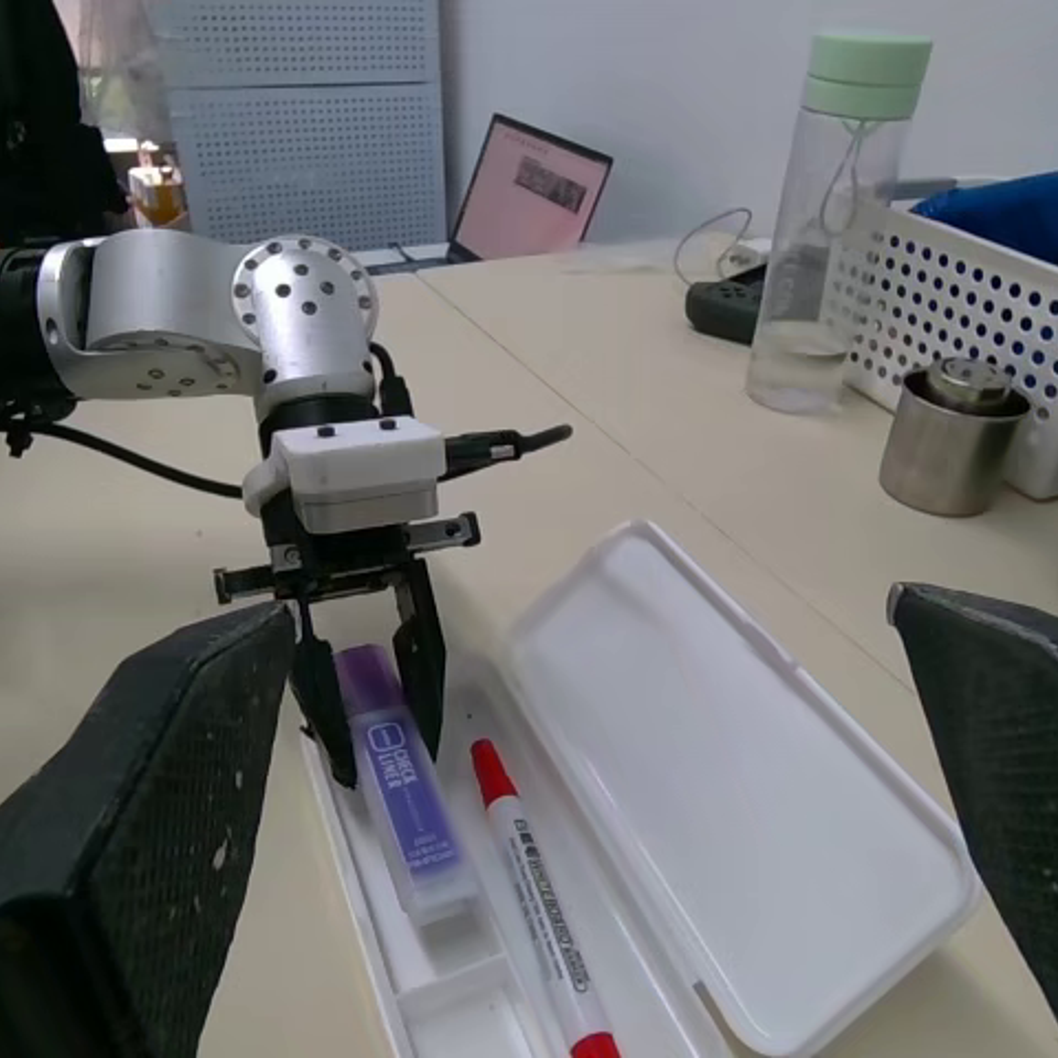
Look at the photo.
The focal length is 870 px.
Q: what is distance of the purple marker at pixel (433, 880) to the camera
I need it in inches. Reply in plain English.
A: The range from the camera to the purple marker at pixel (433, 880) is 10.6 in.
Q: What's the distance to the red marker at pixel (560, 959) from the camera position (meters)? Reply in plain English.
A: The depth of the red marker at pixel (560, 959) is 0.267 m.
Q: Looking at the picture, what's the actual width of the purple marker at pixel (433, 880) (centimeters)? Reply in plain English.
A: The true width of the purple marker at pixel (433, 880) is 2.5 cm.
